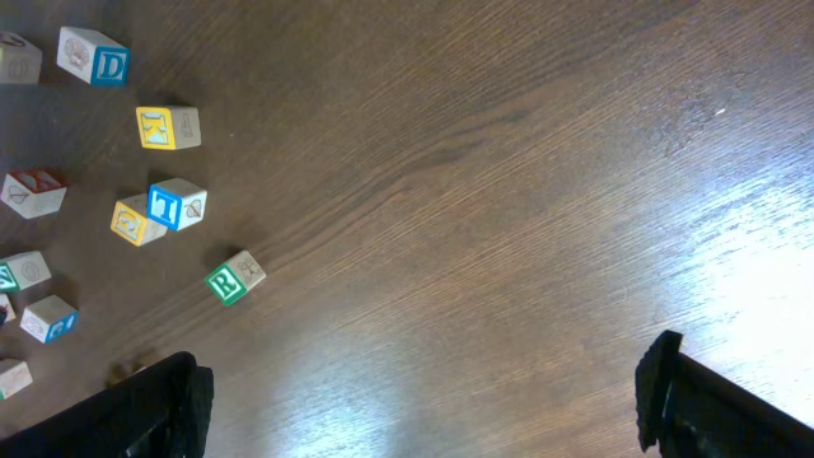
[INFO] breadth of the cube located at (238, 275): 4.2 cm.
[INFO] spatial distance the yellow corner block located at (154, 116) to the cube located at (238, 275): 13.6 cm.
